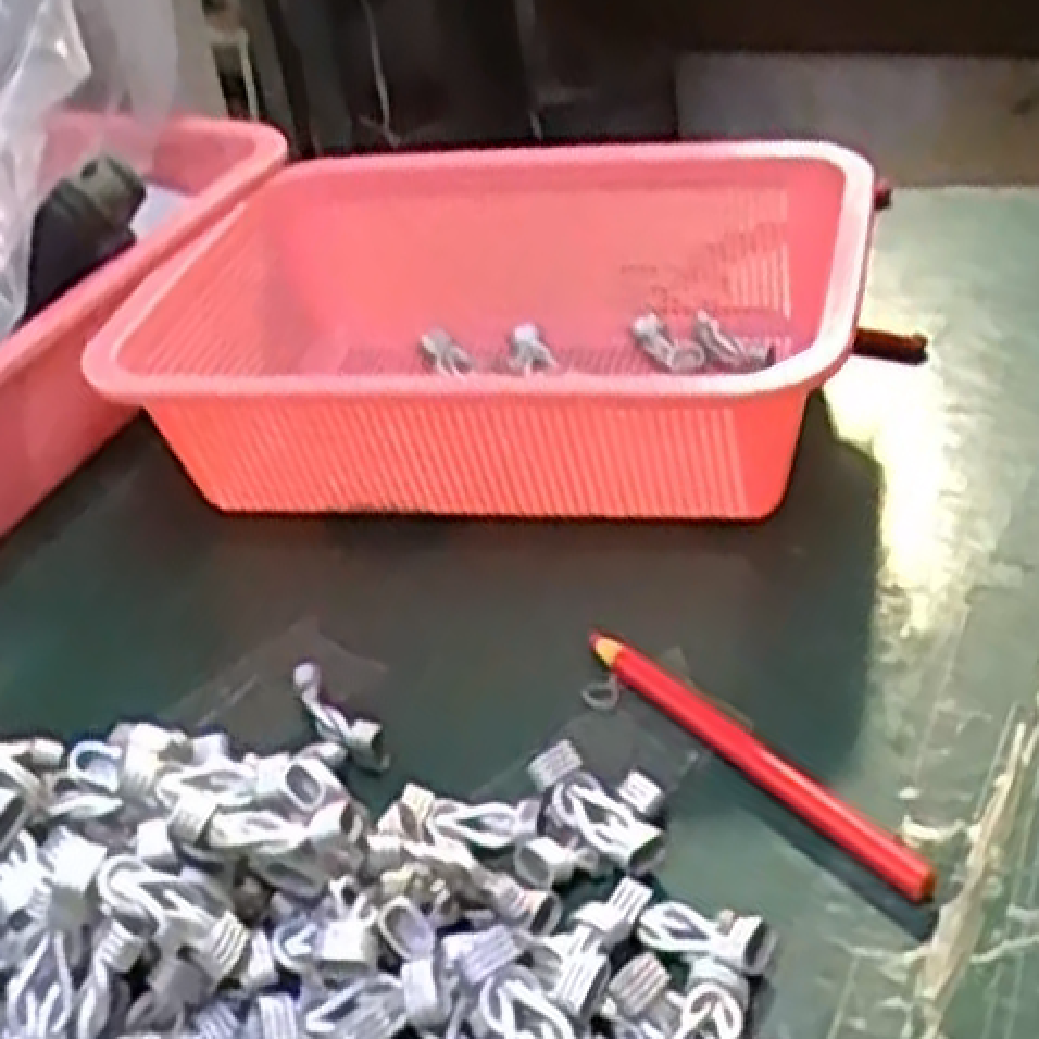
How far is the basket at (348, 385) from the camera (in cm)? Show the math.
Endpoints: (87, 345), (854, 340)
Physical size ≈ 29.7 cm
Apparent size = √((854 - 87)² + (345 - 340)²) = 767 px
Focal length ≈ 1580 px
Distance = focal length × physical size / apparent size = 1580 × 29.7 / 767 = 61.2 cm
